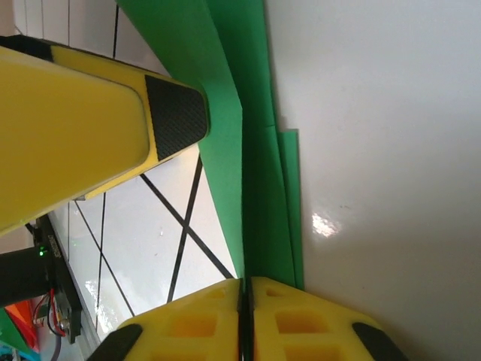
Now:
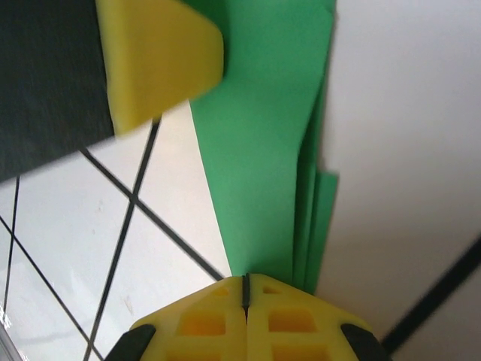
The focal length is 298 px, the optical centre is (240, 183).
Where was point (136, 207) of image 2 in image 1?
[187, 233]
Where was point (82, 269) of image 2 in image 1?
[149, 286]
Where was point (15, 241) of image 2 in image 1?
[103, 258]
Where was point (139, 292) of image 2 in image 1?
hidden
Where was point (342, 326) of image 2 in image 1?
on the gripper
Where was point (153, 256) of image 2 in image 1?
[202, 279]
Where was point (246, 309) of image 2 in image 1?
on the gripper
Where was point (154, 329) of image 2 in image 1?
on the gripper
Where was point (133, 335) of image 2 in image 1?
on the gripper
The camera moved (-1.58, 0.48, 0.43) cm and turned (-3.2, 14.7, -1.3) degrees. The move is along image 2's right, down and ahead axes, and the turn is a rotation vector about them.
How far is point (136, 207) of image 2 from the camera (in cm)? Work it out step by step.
Same point in image 1: (187, 233)
Lens distortion: small
With the camera's turn undone = (187, 233) rotated by (3.2, -14.7, 1.3) degrees = (102, 217)
Disparity in x = 102 - 136 = -34 px
Pixels from centre = 102 - 240 = -138 px
Depth = (focal length * move right - pixels from centre * move ahead) / disparity = (298 * (-1.58) - (-138) * 0.43) / (-34) = (-470.84 - (-59.34)) / (-34) = -411.5 / (-34) = 12.1 cm
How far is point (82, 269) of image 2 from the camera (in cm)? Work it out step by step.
Same point in image 1: (149, 286)
Lens distortion: small
With the camera's turn undone = (149, 286) rotated by (3.2, -14.7, 1.3) degrees = (56, 276)
Disparity in x = 56 - 82 = -26 px
Pixels from centre = 56 - 240 = -184 px
Depth = (focal length * move right - pixels from centre * move ahead) / disparity = (298 * (-1.58) - (-184) * 0.43) / (-26) = (-470.84 - (-79.12)) / (-26) = -391.72 / (-26) = 15.1 cm
